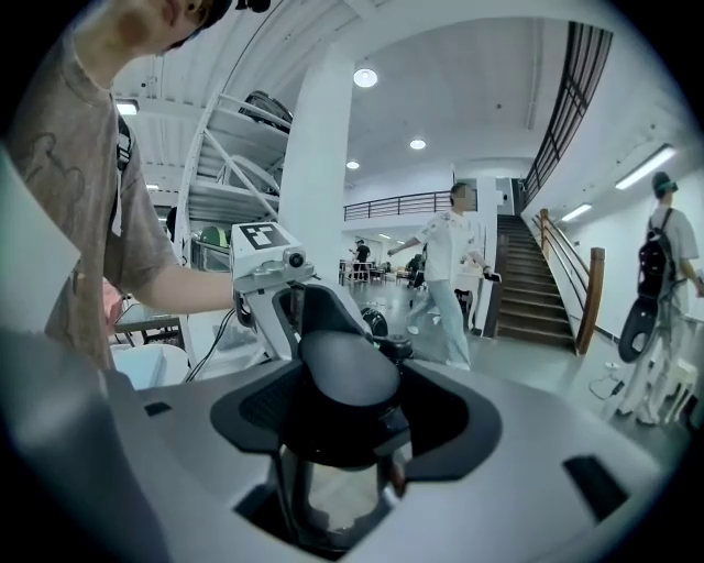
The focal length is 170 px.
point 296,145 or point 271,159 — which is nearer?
point 296,145

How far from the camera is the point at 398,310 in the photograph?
9.290 feet

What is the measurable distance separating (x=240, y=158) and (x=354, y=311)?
1.08 m

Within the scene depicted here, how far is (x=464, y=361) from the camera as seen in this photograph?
1.22 meters

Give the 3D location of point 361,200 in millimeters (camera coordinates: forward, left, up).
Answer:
(7136, -381, 3564)

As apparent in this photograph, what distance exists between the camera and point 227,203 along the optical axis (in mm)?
797

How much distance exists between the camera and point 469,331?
6.333 ft

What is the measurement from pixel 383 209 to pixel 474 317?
5748 millimetres

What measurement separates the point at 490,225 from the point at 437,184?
16.164ft

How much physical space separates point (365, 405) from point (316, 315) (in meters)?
0.14

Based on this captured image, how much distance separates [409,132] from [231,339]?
6697 mm

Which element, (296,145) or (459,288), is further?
(459,288)

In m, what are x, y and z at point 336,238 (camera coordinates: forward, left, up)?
(0.831, 0.087, 0.208)

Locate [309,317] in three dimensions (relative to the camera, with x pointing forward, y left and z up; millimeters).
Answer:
(196, 53, -47)

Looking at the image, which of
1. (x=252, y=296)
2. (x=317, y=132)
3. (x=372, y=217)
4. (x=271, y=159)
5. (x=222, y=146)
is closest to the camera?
(x=252, y=296)

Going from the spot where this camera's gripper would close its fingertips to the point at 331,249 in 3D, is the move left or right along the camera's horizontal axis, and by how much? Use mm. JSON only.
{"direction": "left", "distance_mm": 101}

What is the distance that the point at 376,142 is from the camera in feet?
16.18

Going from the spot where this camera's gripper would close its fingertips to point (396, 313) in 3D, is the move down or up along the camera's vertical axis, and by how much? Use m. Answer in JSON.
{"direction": "down", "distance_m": 0.532}

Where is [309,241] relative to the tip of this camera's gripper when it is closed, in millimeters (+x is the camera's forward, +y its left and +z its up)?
(622, 190, 223)

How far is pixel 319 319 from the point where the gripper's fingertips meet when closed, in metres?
0.09

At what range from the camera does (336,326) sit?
171mm

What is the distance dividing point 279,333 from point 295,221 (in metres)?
0.67

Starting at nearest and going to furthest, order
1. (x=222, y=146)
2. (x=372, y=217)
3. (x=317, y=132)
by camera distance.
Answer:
(x=317, y=132) → (x=222, y=146) → (x=372, y=217)

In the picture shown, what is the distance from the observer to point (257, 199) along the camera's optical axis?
2.348ft

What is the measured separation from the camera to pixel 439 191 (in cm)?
534.2

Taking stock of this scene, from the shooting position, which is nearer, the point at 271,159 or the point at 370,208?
the point at 271,159

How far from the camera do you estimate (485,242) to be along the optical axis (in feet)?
6.23
